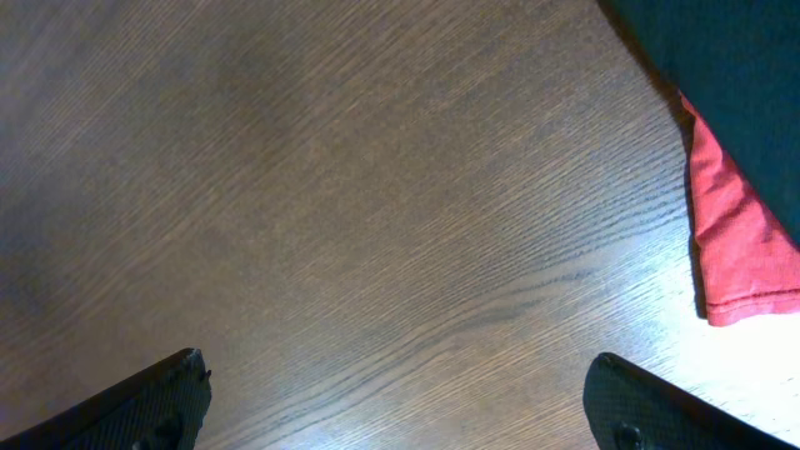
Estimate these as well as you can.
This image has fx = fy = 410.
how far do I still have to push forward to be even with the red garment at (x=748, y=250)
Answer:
Looking down the gripper's axis, the fingertips are behind the red garment at (x=748, y=250) by 12.8 cm.
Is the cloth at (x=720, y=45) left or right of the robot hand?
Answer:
Compared with the jaws, the cloth at (x=720, y=45) is off to the right.
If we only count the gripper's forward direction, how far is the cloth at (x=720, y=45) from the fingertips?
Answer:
The along-axis distance from the fingertips to the cloth at (x=720, y=45) works out to 15.0 cm.
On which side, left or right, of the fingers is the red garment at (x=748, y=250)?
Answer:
Aligning the TCP with the red garment at (x=748, y=250) requires a shift to the right.
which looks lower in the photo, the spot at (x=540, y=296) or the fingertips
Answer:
The fingertips are lower in the photo.
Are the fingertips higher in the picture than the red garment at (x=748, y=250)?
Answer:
No.
